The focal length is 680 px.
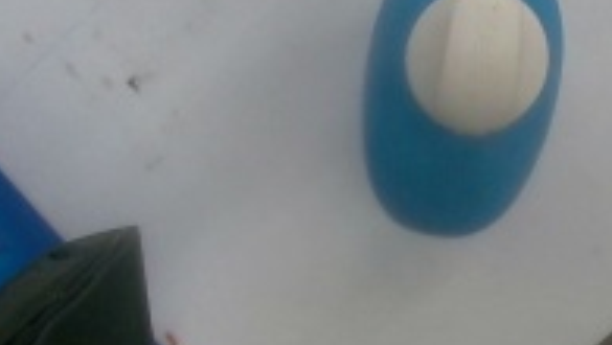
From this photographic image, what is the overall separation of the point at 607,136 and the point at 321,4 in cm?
15.7

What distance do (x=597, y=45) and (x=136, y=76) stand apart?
231 mm

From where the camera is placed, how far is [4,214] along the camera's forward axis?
34.1 centimetres

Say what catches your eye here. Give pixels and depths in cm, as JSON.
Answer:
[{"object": "bottle", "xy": [462, 89], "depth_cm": 15.1}]

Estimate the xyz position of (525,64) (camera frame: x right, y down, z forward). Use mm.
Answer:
(49, -24, 148)

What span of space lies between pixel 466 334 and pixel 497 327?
1.7 cm

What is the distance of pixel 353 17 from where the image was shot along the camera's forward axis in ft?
1.119

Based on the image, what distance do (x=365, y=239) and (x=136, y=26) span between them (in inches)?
6.18

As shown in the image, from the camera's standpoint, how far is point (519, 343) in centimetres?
34.5

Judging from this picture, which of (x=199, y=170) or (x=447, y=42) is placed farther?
(x=199, y=170)

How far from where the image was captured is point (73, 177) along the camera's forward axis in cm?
36.6

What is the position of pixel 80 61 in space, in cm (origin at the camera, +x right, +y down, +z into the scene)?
(-11.2, -5.5, 36.0)

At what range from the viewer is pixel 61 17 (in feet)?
1.180

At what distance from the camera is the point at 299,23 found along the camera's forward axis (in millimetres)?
345

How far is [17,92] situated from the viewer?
1.200 ft

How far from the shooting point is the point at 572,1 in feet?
1.071

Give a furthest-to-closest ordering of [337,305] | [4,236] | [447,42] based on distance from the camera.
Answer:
[337,305], [4,236], [447,42]

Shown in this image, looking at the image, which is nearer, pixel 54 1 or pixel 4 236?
pixel 4 236
